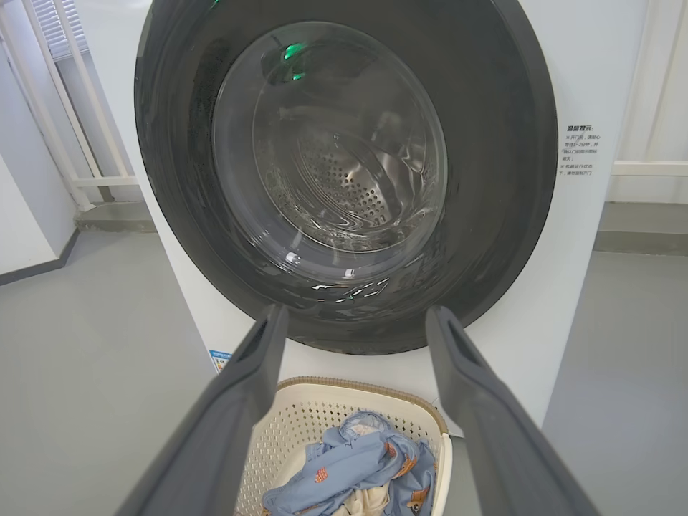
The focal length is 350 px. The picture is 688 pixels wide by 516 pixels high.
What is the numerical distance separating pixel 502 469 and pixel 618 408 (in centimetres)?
72.6

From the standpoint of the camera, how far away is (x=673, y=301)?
807mm

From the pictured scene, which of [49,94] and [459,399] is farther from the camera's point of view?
[49,94]

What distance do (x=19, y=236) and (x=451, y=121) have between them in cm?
154.4

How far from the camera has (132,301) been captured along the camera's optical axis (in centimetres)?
106.6

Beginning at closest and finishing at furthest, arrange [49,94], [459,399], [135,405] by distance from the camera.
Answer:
1. [459,399]
2. [135,405]
3. [49,94]

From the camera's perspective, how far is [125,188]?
1554mm

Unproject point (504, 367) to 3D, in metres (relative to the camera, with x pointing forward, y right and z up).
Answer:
(0.457, 0.208, -0.143)

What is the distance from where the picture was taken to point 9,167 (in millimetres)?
1138

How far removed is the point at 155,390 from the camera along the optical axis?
29.01 inches

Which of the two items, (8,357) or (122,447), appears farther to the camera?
(8,357)

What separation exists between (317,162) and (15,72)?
1.52 metres

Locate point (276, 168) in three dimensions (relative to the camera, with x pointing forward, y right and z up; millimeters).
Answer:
(462, -88, 116)

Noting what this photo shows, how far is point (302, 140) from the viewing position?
43.5 cm

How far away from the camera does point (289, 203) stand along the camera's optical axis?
1.585ft

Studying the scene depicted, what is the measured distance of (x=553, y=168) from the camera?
293 millimetres

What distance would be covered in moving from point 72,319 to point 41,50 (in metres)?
1.07

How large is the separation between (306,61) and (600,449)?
2.241 feet

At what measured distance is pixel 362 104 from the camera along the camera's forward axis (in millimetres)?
384

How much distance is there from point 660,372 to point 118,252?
65.89 inches

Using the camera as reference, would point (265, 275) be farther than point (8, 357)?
No

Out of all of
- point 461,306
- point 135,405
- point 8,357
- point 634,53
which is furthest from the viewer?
point 8,357

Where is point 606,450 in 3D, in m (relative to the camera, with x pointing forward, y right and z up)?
(0.526, 0.402, -0.295)
